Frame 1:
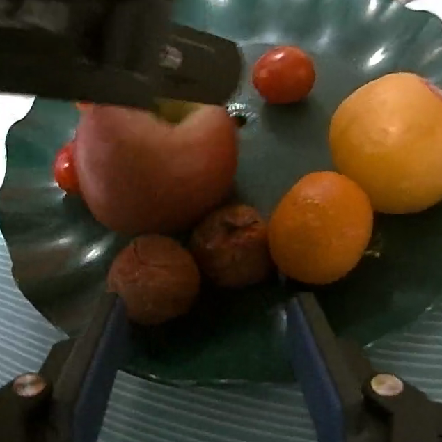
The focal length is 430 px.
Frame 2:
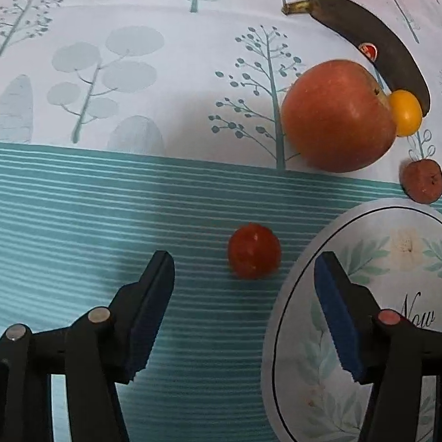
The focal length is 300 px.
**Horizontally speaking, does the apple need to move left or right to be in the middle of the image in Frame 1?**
Right

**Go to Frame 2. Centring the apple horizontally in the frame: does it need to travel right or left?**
Left

